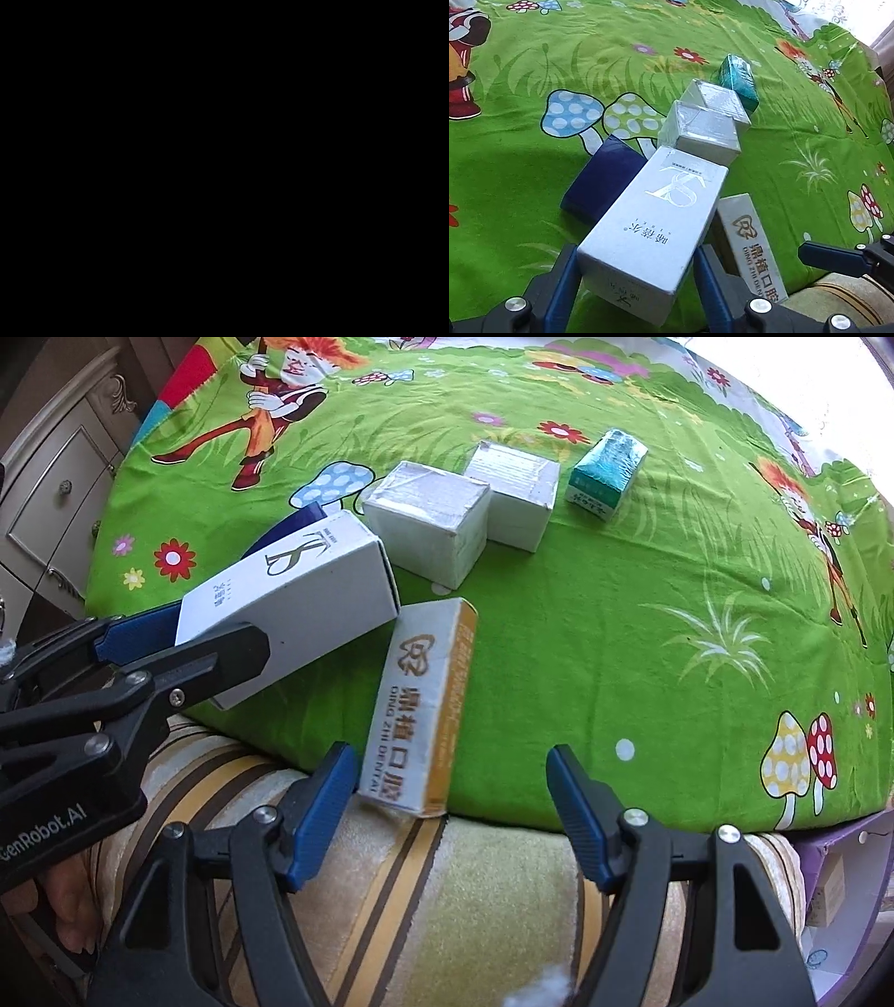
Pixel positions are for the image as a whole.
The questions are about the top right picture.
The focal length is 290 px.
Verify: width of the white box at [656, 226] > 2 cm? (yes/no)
Yes.
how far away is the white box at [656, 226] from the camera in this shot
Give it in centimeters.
11.7 cm or so.
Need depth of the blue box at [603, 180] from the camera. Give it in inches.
Looks like 5.8 in.
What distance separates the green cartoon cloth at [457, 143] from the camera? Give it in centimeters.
15.3 cm or so.
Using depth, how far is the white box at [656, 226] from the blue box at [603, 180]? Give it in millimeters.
The distance is about 43 mm.
